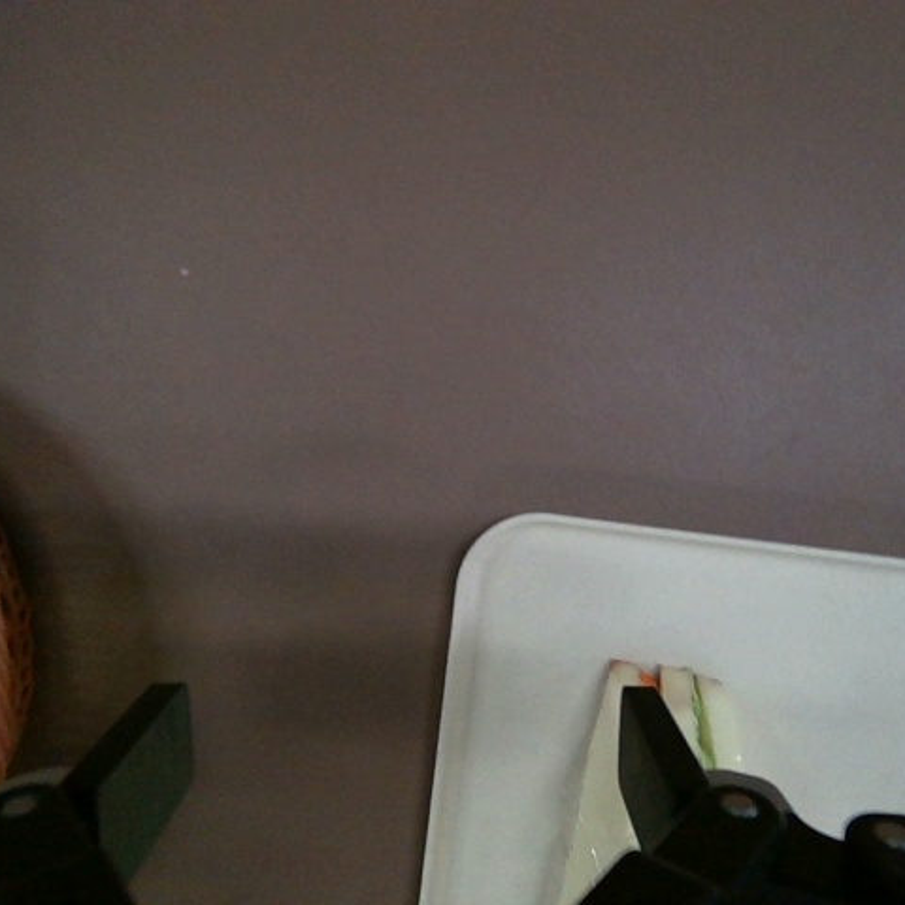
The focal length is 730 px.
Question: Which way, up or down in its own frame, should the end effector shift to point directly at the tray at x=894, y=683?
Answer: down

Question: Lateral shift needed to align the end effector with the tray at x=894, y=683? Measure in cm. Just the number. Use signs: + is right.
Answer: +18.6

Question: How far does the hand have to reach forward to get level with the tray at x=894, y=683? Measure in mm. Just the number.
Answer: 120

